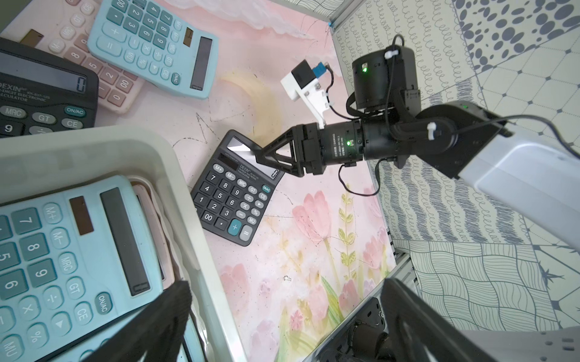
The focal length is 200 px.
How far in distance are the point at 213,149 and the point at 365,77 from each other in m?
0.250

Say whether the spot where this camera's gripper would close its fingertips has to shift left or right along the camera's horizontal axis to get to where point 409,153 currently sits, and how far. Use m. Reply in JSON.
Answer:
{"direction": "right", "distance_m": 0.138}

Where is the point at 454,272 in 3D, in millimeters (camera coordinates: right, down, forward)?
(449, 240, 543)

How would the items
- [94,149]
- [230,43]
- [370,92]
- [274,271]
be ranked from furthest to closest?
[230,43] > [274,271] > [370,92] > [94,149]

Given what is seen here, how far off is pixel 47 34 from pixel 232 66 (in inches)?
9.43

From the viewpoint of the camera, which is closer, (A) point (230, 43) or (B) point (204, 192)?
(B) point (204, 192)

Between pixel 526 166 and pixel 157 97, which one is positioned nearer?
pixel 526 166

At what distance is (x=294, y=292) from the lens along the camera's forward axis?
0.378 m

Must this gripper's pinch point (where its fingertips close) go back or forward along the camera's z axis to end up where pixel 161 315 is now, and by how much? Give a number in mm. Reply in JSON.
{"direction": "back", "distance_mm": 19}

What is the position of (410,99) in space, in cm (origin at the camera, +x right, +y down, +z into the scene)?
(14.8, -8.6, 24.2)

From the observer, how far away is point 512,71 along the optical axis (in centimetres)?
40.2

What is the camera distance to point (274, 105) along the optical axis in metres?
0.437

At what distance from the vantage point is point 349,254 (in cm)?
47.8

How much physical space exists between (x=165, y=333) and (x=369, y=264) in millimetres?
527

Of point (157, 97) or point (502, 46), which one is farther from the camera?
point (502, 46)

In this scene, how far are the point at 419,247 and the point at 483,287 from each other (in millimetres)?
150

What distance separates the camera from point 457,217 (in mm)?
514

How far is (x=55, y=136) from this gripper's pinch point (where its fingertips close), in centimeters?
17.5

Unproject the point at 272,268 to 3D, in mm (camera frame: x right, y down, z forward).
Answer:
(-25, 154, 363)

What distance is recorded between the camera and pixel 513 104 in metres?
0.408

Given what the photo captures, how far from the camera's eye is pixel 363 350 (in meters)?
0.374

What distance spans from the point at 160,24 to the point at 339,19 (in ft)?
1.858

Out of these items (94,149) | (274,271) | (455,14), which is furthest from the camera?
(455,14)

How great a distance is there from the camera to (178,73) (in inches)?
12.08

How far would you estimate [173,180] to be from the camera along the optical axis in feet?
0.552

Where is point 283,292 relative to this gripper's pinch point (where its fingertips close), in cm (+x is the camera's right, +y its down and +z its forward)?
(-0.4, 14.5, 27.1)

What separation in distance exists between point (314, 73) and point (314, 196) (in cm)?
24.4
